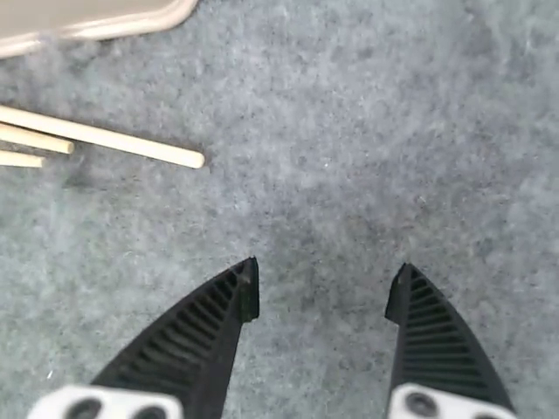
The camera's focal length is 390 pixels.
the spot at pixel column 155, row 361 distance to camera (cm) = 8.5
camera-to-spot at pixel column 354, row 134 distance (cm) = 14.4
the spot at pixel column 186, row 118 depth from viewpoint (cm) = 14.7
distance camera to the spot at pixel column 227, row 58 (cm) = 14.8
distance camera to the spot at pixel column 345, row 374 (cm) = 13.6
